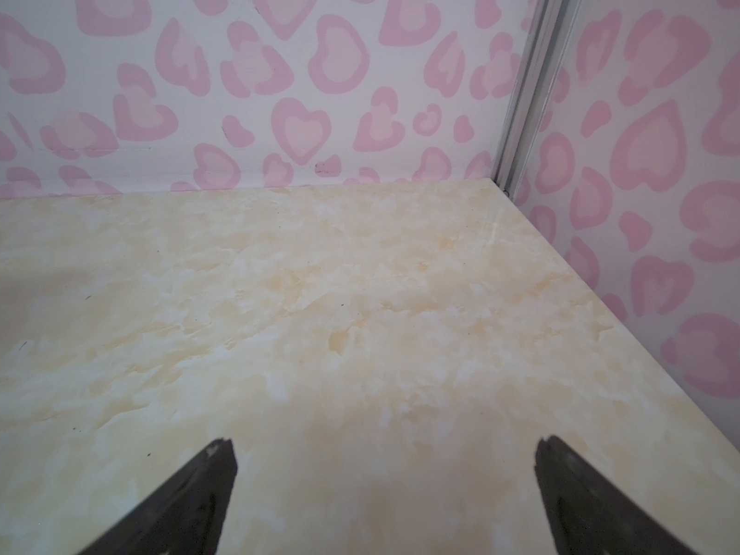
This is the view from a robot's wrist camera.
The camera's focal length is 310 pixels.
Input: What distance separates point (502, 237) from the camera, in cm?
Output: Approximately 34.3 cm.
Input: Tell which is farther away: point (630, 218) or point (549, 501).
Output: Looks like point (630, 218).
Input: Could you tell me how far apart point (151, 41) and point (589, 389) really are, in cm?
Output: Somewhere around 50.2 cm.
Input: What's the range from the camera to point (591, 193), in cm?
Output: Looks like 34.2 cm.
